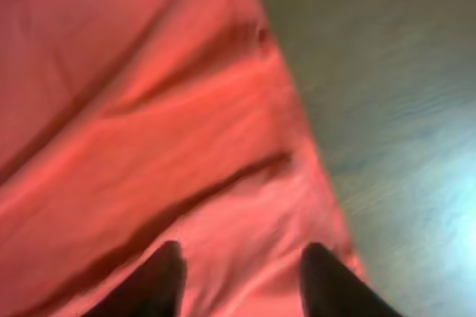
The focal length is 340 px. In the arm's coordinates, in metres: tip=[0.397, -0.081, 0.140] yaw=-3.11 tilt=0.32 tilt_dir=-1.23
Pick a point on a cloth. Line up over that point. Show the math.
Cloth: pixel (98, 126)
Going straight down, the gripper lands at: (263, 160)
Error right in the picture ≈ -0.120 m
Error up in the picture ≈ 0.022 m
Picture right, in the arm's axes = (cos(yaw), sin(yaw)) = (cos(-3.11), sin(-3.11)) = (-1.000, -0.032)
Picture up, in the arm's axes = (-sin(yaw), cos(yaw)) = (0.032, -1.000)
Move = error right × picture right + error up × picture up = -0.120 × (-1.000, -0.032) + 0.022 × (0.032, -1.000) = (0.121, -0.018) m
Target = tip + move = (0.397, -0.081) + (0.121, -0.018) = (0.518, -0.099) m
Length of the move = √(0.121² + (-0.018)²) = 0.122 m
Lined up already (within 0.02 m)? 0.122 ≥ 0.02, so no
